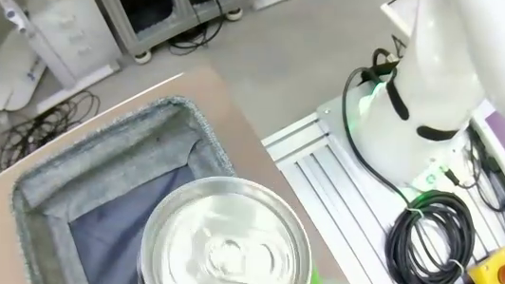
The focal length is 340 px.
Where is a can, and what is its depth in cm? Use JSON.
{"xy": [226, 255], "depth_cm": 11.0}
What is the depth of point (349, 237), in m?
0.476
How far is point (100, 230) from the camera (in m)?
0.373
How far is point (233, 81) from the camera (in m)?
1.477
